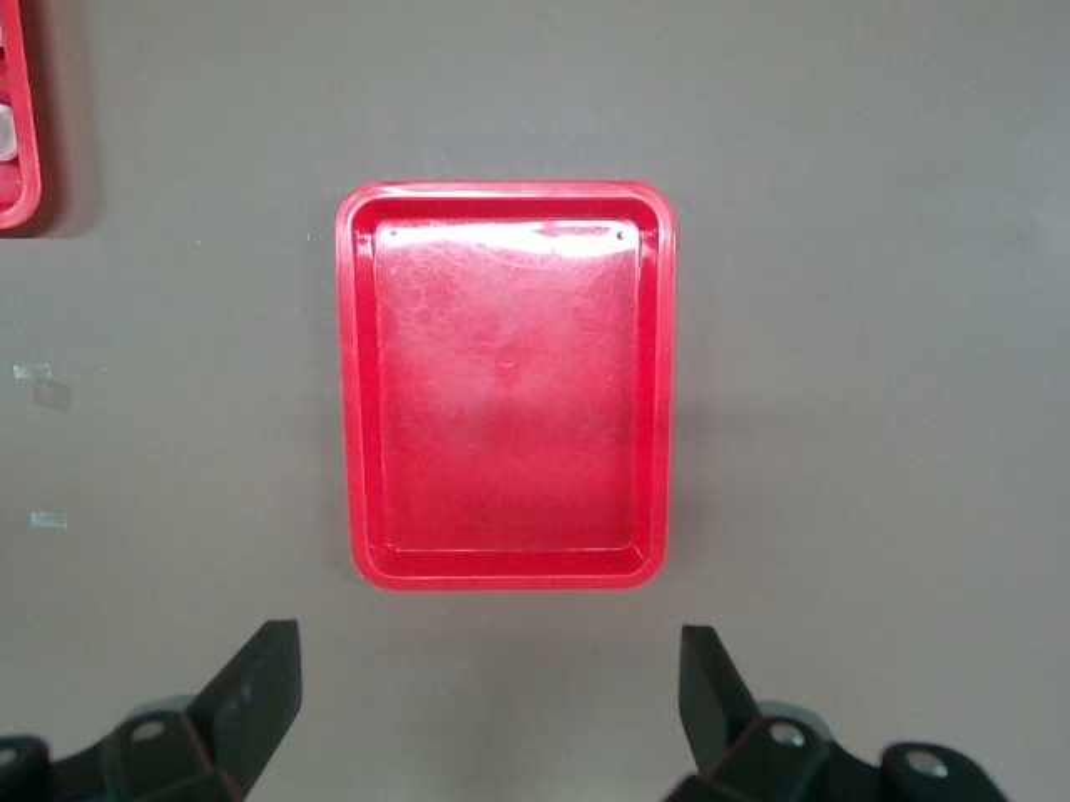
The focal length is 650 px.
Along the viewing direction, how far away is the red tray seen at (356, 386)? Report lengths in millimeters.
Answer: Around 518 millimeters.
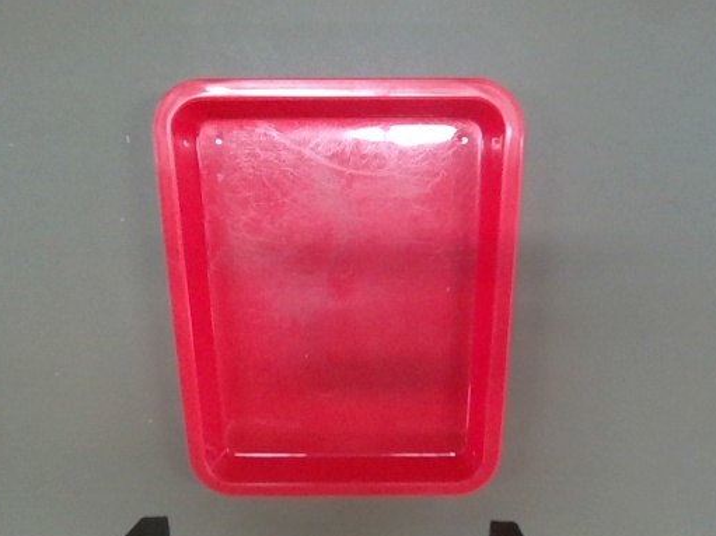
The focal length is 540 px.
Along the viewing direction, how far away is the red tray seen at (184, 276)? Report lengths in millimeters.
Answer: Around 413 millimeters.
